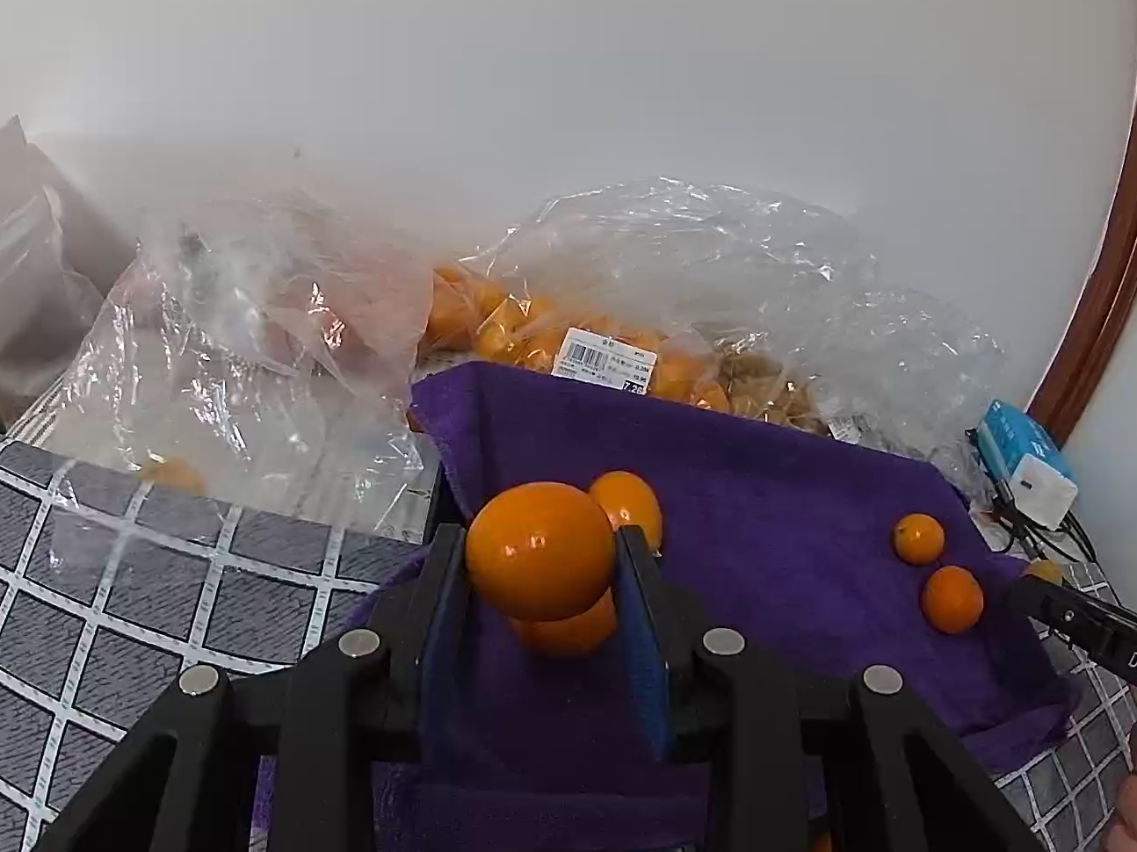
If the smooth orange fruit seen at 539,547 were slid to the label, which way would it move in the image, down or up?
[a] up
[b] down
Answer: a
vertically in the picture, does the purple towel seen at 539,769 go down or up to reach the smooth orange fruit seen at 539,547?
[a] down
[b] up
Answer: b
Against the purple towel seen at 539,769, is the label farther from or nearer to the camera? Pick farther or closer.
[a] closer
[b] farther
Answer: b
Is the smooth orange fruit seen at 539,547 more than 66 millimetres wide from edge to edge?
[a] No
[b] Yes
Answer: a
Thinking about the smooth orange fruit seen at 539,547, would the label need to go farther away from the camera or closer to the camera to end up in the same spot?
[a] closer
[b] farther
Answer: a
